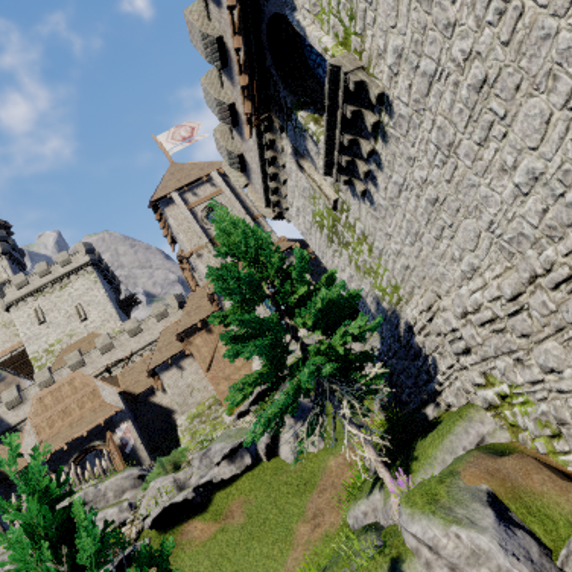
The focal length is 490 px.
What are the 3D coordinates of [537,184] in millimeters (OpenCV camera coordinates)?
(4152, -1653, 7372)

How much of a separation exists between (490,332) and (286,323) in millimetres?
6169

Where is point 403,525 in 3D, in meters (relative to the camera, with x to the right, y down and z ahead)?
(2.14, 4.11, 9.13)

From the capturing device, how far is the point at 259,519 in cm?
2050

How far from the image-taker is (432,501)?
894cm

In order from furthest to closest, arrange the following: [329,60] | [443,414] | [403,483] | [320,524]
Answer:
[320,524] > [443,414] > [403,483] > [329,60]

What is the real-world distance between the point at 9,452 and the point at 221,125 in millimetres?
17496

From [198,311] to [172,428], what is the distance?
9380mm

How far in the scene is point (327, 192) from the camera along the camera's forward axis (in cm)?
1542

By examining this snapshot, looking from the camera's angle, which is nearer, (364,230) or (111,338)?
(364,230)

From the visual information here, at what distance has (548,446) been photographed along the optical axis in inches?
395

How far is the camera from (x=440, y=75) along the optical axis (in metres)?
7.90

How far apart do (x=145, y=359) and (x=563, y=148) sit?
41457mm

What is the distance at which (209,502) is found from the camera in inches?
900

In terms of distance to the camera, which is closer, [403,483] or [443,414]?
[403,483]

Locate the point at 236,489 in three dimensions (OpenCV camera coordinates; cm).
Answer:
(-185, 831, 2283)

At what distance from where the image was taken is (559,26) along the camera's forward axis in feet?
17.8

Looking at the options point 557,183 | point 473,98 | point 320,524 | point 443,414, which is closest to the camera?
point 557,183

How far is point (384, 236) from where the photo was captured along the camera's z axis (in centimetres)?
1381

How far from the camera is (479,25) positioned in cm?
651

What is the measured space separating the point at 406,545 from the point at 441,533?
1.11 meters

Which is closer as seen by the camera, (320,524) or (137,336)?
(320,524)

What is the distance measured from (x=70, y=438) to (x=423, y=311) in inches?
1211
